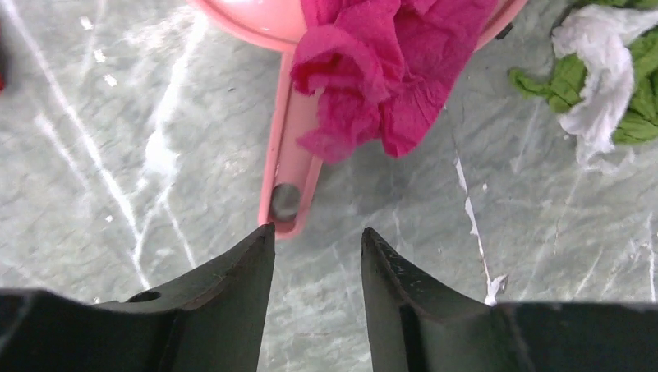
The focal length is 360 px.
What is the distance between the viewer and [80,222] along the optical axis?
6.52 inches

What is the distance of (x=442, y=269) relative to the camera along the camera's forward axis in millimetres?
181

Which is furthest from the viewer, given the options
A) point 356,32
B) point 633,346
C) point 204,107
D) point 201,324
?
point 204,107

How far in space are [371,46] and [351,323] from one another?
0.541ft

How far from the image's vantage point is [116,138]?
143mm

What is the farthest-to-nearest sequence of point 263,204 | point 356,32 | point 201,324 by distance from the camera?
point 263,204
point 356,32
point 201,324

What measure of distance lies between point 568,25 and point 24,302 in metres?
0.150

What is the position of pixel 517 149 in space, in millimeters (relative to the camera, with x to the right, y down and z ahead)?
(78, -15, 144)

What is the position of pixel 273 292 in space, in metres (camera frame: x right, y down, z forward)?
(-0.030, 0.058, 0.190)

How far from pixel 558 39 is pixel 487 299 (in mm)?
135

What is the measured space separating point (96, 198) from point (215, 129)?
0.223ft

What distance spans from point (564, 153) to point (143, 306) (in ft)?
0.521

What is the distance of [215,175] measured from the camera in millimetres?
152

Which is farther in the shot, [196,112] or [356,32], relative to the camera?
[196,112]

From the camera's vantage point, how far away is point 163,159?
0.148 metres

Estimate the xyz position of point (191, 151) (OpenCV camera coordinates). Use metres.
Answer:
(-0.056, -0.014, 0.146)

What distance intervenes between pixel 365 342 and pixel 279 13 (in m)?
0.184

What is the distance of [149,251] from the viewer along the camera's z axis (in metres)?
0.175

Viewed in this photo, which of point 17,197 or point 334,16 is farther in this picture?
point 17,197

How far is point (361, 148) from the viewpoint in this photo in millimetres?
145

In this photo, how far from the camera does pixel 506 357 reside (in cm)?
3.0

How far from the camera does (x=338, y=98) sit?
3.84 inches

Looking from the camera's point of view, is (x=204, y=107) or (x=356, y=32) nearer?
(x=356, y=32)
